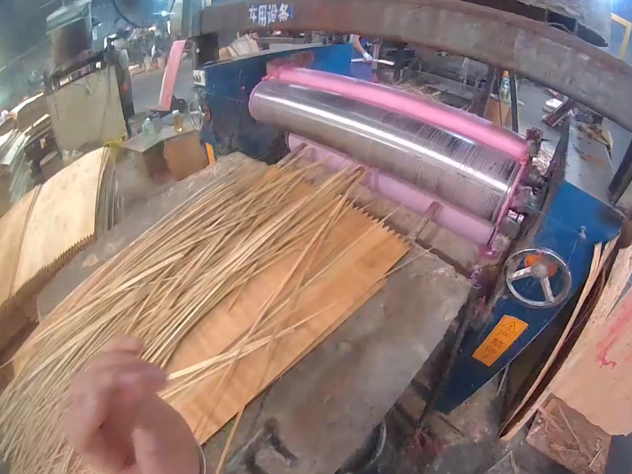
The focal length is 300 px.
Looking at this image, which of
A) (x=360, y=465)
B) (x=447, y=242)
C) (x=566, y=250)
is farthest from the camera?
(x=447, y=242)

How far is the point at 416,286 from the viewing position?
799 mm

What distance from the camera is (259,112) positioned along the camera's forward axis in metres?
1.338

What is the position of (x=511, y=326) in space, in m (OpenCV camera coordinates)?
(0.544, 0.256, 0.696)

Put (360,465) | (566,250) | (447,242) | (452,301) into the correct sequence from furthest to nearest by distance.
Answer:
(447,242) > (452,301) > (360,465) > (566,250)

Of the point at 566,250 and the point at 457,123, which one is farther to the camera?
the point at 457,123

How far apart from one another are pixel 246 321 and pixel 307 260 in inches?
8.93

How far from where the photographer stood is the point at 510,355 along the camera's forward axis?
0.779 meters

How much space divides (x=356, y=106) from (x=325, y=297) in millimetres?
706

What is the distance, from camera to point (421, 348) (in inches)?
26.52

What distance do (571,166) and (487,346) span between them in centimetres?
62.8

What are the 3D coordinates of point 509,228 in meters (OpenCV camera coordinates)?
(0.802, -0.043, 1.072)

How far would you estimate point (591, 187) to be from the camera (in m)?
0.439

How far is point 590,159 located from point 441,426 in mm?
1361

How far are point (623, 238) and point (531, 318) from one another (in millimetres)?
348

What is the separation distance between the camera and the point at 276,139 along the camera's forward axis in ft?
5.382

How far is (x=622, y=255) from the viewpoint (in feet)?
1.239

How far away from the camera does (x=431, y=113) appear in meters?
0.882

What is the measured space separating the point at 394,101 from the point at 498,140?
0.391 meters

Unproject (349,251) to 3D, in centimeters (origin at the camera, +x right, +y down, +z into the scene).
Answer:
(9.1, 4.0, 81.9)

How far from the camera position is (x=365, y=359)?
66.6 centimetres

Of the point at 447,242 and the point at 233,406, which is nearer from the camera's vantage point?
the point at 233,406

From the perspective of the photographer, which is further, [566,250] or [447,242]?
[447,242]
